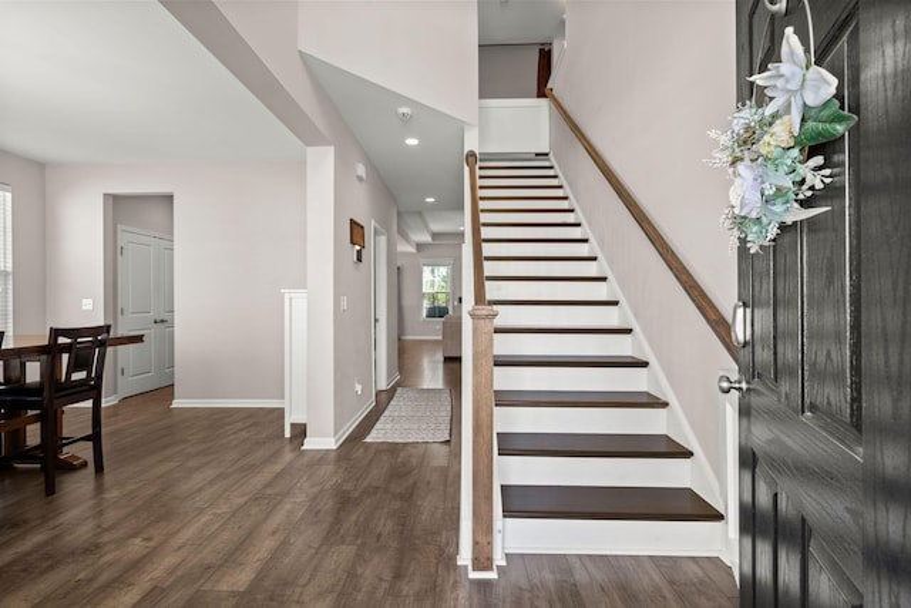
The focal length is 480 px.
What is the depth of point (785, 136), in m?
0.757
